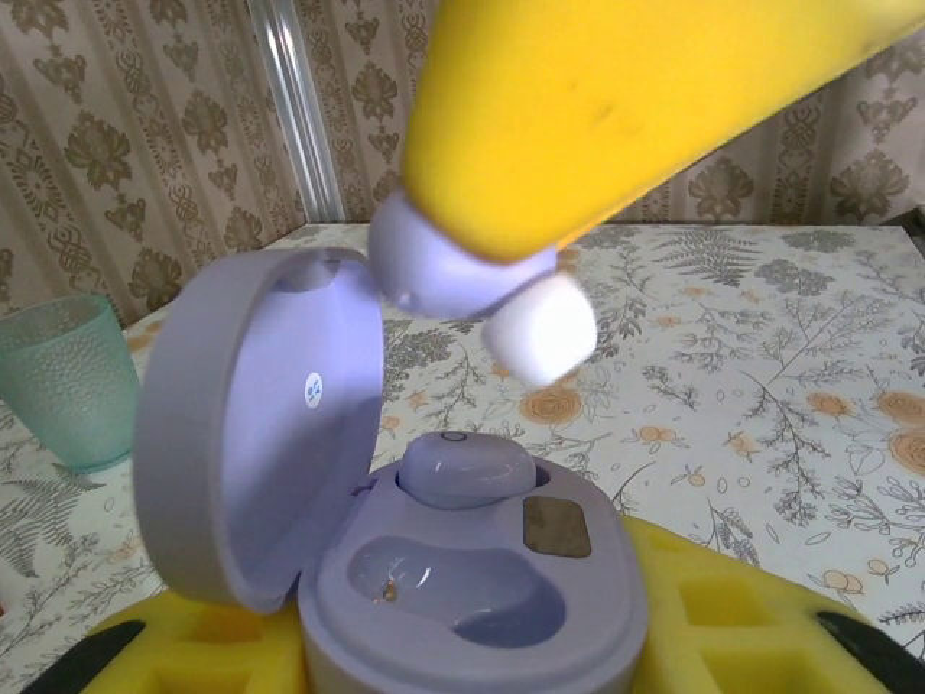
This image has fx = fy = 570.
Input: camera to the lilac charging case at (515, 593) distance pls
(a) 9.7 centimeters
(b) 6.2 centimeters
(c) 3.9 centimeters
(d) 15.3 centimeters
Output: (b)
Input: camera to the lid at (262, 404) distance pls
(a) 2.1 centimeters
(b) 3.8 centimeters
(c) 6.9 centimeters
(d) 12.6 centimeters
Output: (c)
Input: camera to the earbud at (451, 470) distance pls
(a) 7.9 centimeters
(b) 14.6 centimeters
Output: (a)
